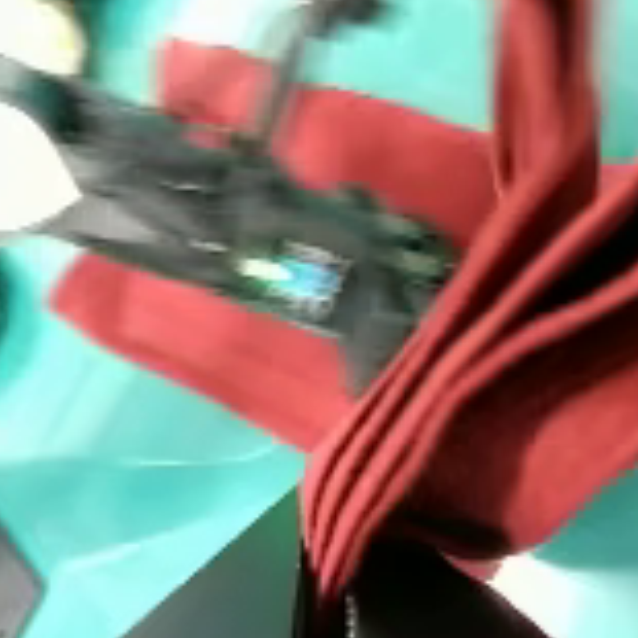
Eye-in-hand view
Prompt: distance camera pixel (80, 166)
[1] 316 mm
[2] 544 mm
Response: 1

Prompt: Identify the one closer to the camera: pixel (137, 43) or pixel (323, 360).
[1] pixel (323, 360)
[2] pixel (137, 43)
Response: 1

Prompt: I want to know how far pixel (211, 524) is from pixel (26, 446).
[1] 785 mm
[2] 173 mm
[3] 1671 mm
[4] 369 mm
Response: 2

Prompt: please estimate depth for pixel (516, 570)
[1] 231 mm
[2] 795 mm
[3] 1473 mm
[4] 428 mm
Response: 4

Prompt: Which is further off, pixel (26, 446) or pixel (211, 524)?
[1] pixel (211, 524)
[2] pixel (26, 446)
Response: 2

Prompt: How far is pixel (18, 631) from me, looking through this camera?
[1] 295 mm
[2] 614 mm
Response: 2

